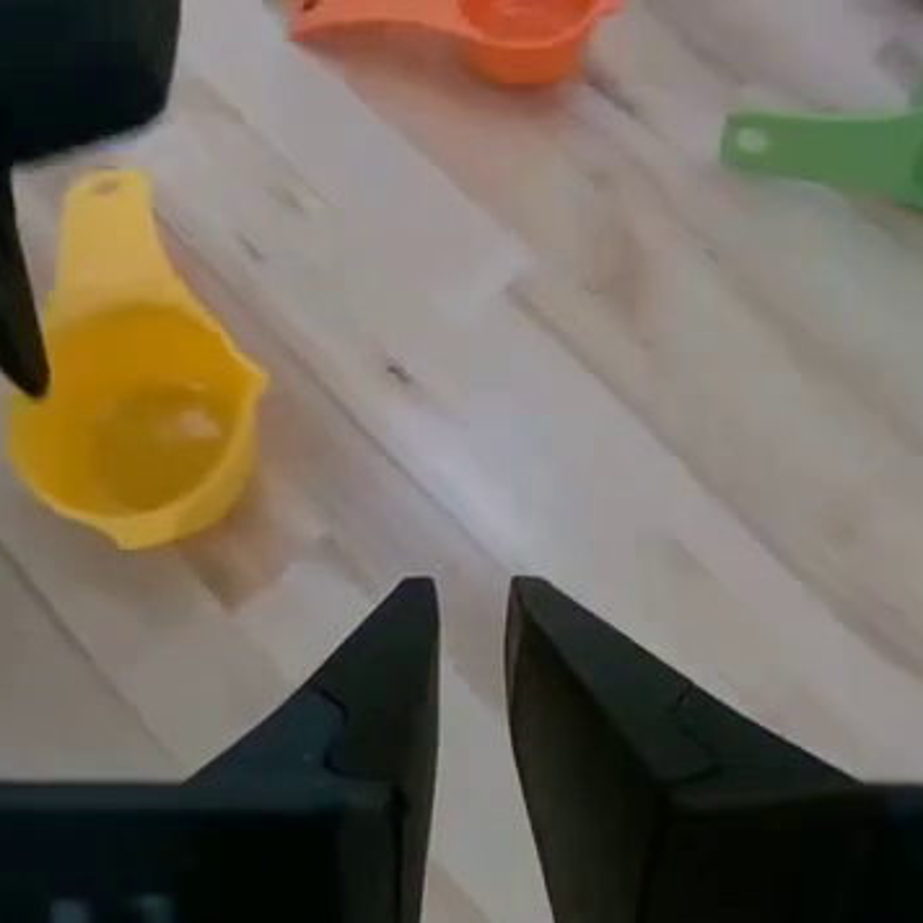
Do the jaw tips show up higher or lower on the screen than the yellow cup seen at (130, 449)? Lower.
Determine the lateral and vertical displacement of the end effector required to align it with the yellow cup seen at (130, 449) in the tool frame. Left by 0.105 m, down by 0.044 m.
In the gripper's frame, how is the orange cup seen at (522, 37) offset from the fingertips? Right by 0.042 m, up by 0.101 m, forward by 0.291 m.
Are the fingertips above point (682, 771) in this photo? Yes.
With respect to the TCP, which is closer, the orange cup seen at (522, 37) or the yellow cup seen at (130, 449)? The yellow cup.
